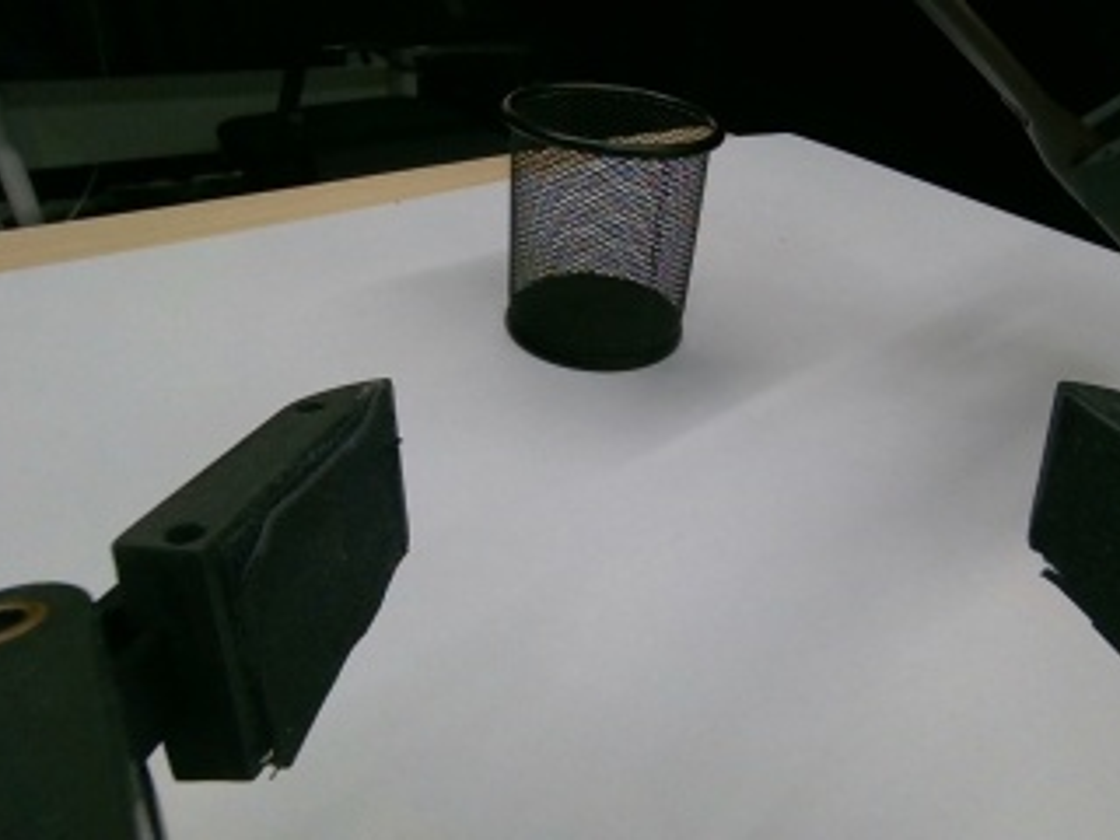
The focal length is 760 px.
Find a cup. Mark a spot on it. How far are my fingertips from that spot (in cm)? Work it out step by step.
Where the fingertips would meet: pixel (739, 433), depth: about 11.2 cm
Cup: pixel (607, 218), depth: about 29.4 cm
Ahead = object depth - fingertip depth = 29.4 - 11.2 = 18.2 cm
Right of the fingertips: about -3.5 cm
Down from the fingertips: about -8.0 cm
Total distance = sqrt(ahead^2 + right^2 + down^2) = sqrt(18.2^2 + (-3.5)^2 + (-8.0)^2) = 20.2 cm
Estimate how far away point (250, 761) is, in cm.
6.9
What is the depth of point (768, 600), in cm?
24.1
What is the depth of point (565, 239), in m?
0.301
